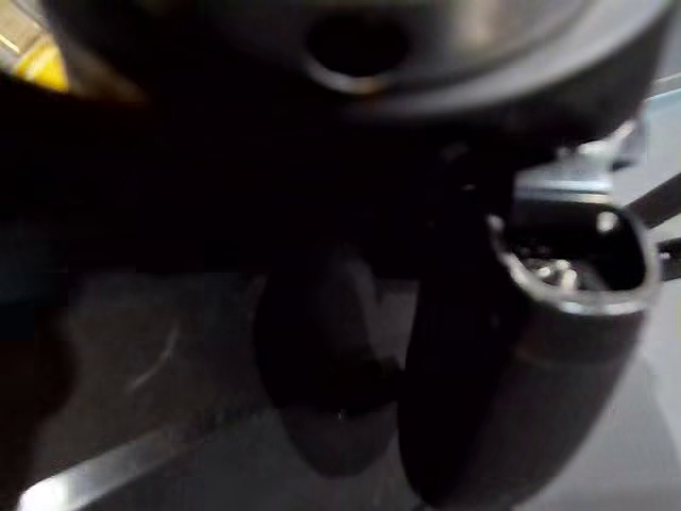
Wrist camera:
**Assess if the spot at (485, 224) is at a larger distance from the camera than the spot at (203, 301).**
Nope.

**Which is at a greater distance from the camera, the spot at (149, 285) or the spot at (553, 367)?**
The spot at (149, 285).

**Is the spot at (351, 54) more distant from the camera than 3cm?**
Yep.

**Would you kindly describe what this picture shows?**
A blurry close-up shows a dark, rounded object with a metallic-looking part at the top, and a black, handle-like piece with a hollow, shiny-rimmed end over a grey, reflective surface.

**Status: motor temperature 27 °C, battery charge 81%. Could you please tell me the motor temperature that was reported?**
27 °C

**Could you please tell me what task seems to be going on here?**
Unclear, the view is too blurry

